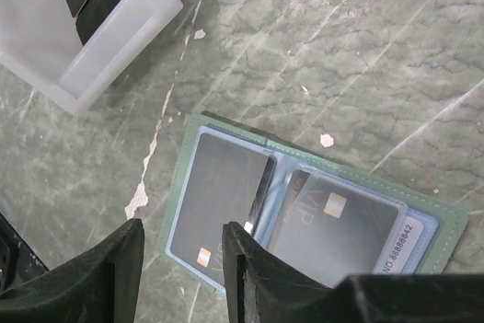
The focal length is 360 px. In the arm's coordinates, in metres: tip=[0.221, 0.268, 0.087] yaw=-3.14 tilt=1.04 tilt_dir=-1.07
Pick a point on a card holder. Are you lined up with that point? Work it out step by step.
Card holder: pixel (446, 230)
Where the gripper would land if lowered straight down: (272, 210)
Error right in the image ≈ 0.083 m
Error up in the image ≈ -0.003 m
Image right, in the arm's axes = (cos(yaw), sin(yaw)) = (cos(-3.14), sin(-3.14)) = (-1.000, -0.002)
Image up, in the arm's axes = (-sin(yaw), cos(yaw)) = (0.002, -1.000)
Move = error right × image right + error up × image up = 0.083 × (-1.000, -0.002) + (-0.003) × (0.002, -1.000) = (-0.083, 0.003) m
Goal = tip + move = (0.221, 0.268) + (-0.083, 0.003) = (0.138, 0.271) m
Distance to move = √((-0.083)² + 0.003²) = 0.083 m
Lined up (within 0.02 m)? 0.083 ≥ 0.02, so no
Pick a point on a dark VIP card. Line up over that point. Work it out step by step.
Dark VIP card: pixel (346, 227)
Where the gripper would land if lowered straight down: (272, 210)
Error right in the image ≈ 0.040 m
Error up in the image ≈ -0.006 m
Image right, in the arm's axes = (cos(yaw), sin(yaw)) = (cos(-3.14), sin(-3.14)) = (-1.000, -0.002)
Image up, in the arm's axes = (-sin(yaw), cos(yaw)) = (0.002, -1.000)
Move = error right × image right + error up × image up = 0.040 × (-1.000, -0.002) + (-0.006) × (0.002, -1.000) = (-0.040, 0.006) m
Goal = tip + move = (0.221, 0.268) + (-0.040, 0.006) = (0.181, 0.274) m
Distance to move = √((-0.040)² + 0.006²) = 0.040 m
Lined up before the move (within 0.02 m)? 0.040 ≥ 0.02, so no
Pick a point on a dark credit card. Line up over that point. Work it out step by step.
Dark credit card: pixel (217, 196)
Where the gripper would land if lowered straight down: (272, 210)
Error right in the image ≈ -0.037 m
Error up in the image ≈ 0.007 m
Image right, in the arm's axes = (cos(yaw), sin(yaw)) = (cos(-3.14), sin(-3.14)) = (-1.000, -0.002)
Image up, in the arm's axes = (-sin(yaw), cos(yaw)) = (0.002, -1.000)
Move = error right × image right + error up × image up = -0.037 × (-1.000, -0.002) + 0.007 × (0.002, -1.000) = (0.037, -0.007) m
Goal = tip + move = (0.221, 0.268) + (0.037, -0.007) = (0.258, 0.261) m
Distance to move = √(0.037² + (-0.007)²) = 0.038 m
Lined up before the move (within 0.02 m)? 0.038 ≥ 0.02, so no
